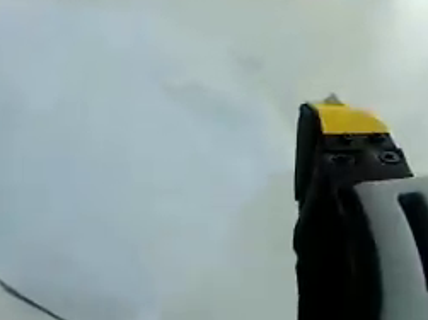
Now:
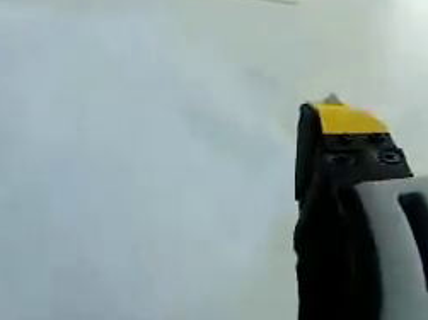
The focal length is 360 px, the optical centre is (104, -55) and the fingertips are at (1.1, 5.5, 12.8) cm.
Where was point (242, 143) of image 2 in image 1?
[236, 130]
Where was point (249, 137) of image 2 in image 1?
[244, 122]
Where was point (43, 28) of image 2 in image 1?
[46, 19]
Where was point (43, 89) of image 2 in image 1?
[45, 75]
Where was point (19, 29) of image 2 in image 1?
[23, 21]
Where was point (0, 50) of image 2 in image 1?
[5, 40]
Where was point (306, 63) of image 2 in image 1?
[299, 55]
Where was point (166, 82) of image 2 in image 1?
[163, 68]
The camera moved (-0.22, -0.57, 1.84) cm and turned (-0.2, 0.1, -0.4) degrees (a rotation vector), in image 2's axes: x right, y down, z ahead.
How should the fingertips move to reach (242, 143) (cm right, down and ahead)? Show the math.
In image 1: (236, 130)
Lens distortion: too large to triangulate
Depth ≈ 21.0 cm
Right of the camera ≈ 9.6 cm
Down from the camera ≈ 13.8 cm
Offset = (right, down, depth) - fingertips = (9.6, 13.8, 21.0) - (1.1, 5.5, 12.8) = (8.5, 8.3, 8.2) cm
Would closing now pinch that exact spot? no
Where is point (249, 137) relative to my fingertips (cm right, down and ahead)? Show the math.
In image 1: (244, 122)
Lens distortion: too large to triangulate
Depth ≈ 21.5 cm
Right of the camera ≈ 10.3 cm
Down from the camera ≈ 13.7 cm
Offset = (right, down, depth) - fingertips = (10.3, 13.7, 21.5) - (1.1, 5.5, 12.8) = (9.2, 8.2, 8.7) cm
Would closing now pinch that exact spot? no
